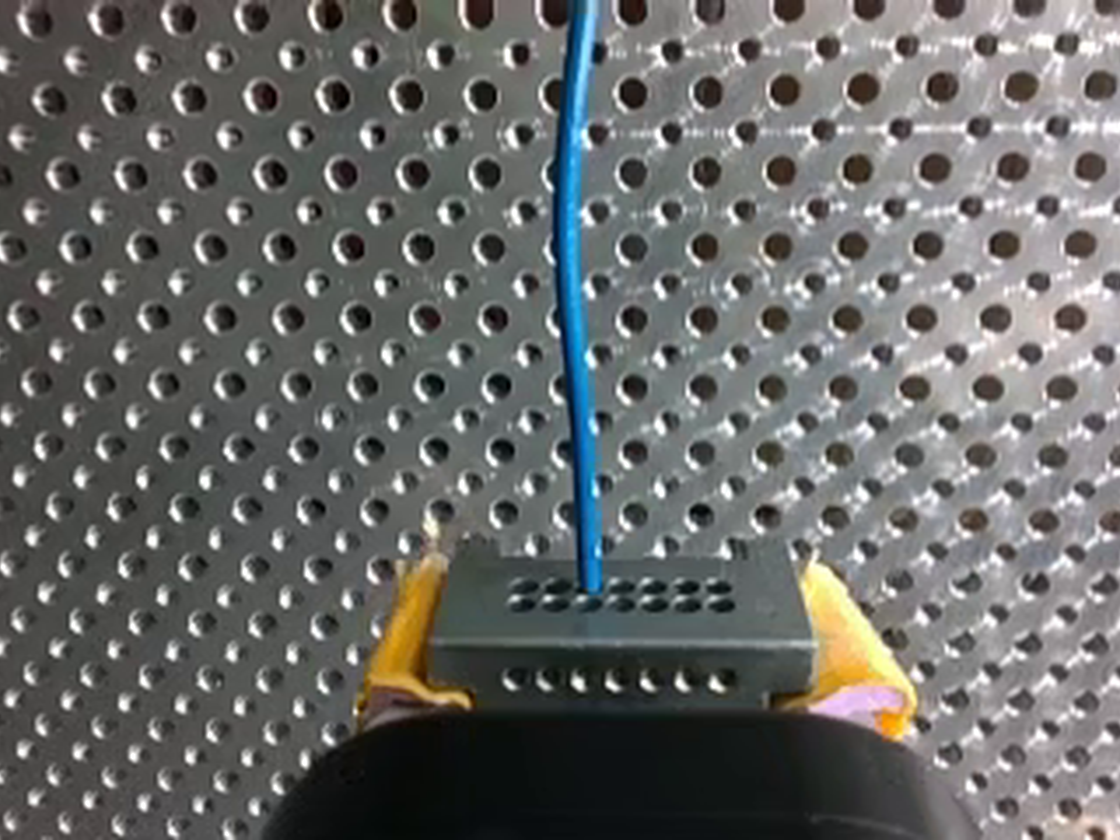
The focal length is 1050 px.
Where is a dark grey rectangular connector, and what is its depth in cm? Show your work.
Pixel: (691, 635)
Endpoints: (435, 623), (810, 628)
Apparent span = √((810 − 435)² + (628 − 623)²) = 375 px
Actual span ≈ 3.9 cm
Distance = focal length × actual span ÷ apparent span = 1050 × 3.9 ÷ 375 = 10.9 cm
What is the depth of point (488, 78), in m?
0.281
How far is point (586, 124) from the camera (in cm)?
28.3
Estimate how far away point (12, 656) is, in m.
0.353
